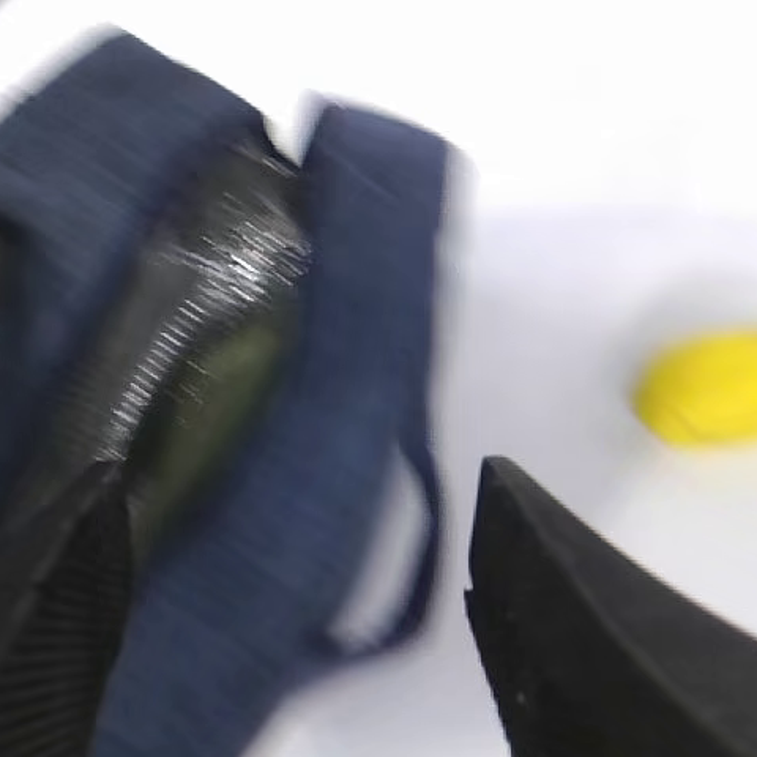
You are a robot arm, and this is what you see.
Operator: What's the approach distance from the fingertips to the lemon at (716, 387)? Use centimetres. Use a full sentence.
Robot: In the pointing direction, the distance still to close between the jaws and the lemon at (716, 387) is 21.4 centimetres.
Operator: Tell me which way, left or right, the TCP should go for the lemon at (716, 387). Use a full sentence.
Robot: For alignment with the lemon at (716, 387), the direction of travel is right.
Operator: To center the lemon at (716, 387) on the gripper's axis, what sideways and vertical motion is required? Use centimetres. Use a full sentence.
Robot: Aligning the claw with the lemon at (716, 387) in the tool frame takes 19.8 centimetres to the right and 9.1 centimetres down.
